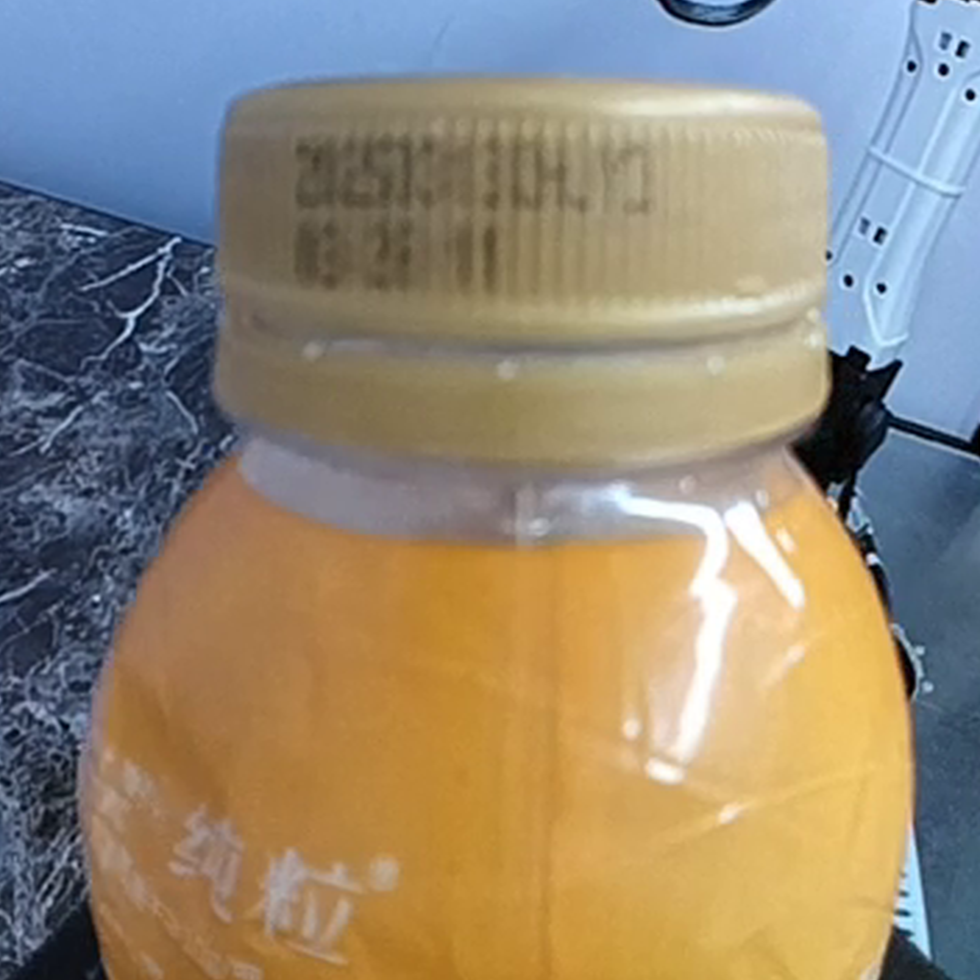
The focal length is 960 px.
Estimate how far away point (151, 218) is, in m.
0.812
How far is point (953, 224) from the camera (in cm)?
67.5
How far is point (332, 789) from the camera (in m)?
0.053
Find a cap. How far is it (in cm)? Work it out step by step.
Pixel: (485, 271)
Endpoints: (522, 79), (522, 463)
Apparent size = 463 - 79 = 384 px
Physical size ≈ 2.1 cm
Depth = focal length * physical size / apparent size = 960 * 2.1 / 384 = 5.2 cm
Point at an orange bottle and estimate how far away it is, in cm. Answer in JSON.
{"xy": [499, 711], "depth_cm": 5.3}
